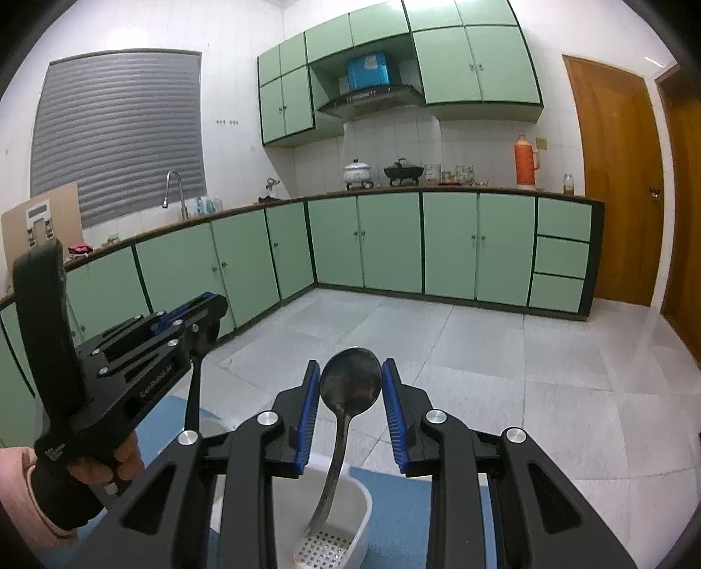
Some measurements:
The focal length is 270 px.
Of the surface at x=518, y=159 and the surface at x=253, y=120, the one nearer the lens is the surface at x=518, y=159.
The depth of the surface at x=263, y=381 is 1.20 metres.
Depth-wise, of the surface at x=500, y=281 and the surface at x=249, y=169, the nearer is the surface at x=500, y=281.
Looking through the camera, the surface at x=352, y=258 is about 2.04 metres away.
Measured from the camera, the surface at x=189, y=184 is 1.66 metres away.
